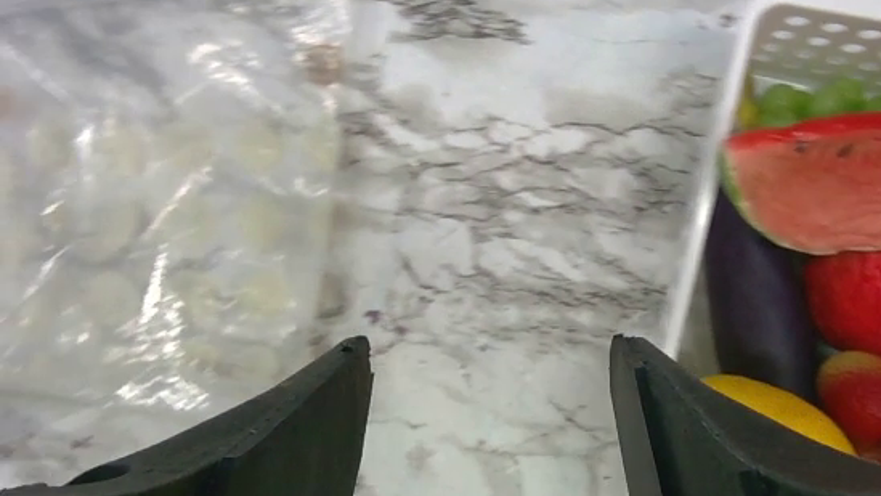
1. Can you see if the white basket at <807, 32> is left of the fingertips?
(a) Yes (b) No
b
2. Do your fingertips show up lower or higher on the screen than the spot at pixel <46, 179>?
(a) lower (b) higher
a
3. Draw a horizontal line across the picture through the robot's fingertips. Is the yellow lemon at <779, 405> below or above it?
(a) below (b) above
a
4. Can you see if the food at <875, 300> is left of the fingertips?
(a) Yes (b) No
b
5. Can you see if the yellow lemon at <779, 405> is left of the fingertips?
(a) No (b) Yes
a
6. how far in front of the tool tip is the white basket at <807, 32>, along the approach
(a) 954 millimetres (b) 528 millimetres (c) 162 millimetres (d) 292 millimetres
c
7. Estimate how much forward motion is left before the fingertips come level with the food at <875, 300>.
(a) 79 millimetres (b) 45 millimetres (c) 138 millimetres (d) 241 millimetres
a
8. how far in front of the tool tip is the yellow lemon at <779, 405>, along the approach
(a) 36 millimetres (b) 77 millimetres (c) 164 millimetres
a
